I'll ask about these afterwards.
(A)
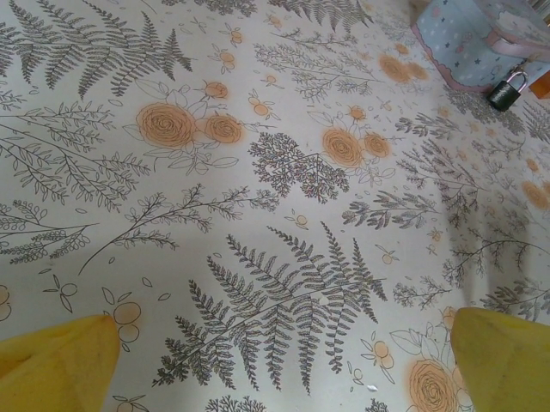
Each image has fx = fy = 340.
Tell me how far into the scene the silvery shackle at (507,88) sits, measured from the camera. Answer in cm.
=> 43.7cm.
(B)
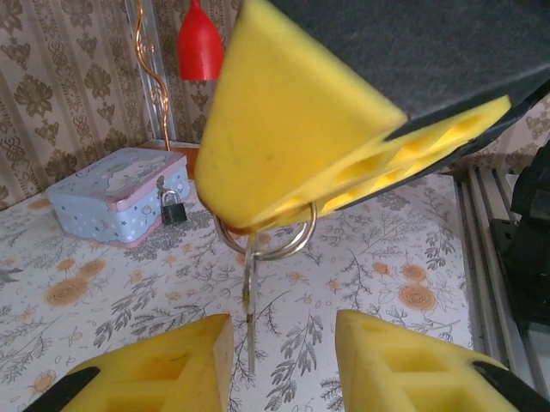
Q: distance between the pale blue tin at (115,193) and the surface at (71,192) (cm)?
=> 6.0cm.
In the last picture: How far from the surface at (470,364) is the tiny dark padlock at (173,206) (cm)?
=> 47.7cm.
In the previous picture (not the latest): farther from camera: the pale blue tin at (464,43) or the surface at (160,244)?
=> The pale blue tin at (464,43).
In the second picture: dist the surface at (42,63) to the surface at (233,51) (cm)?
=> 71.2cm.
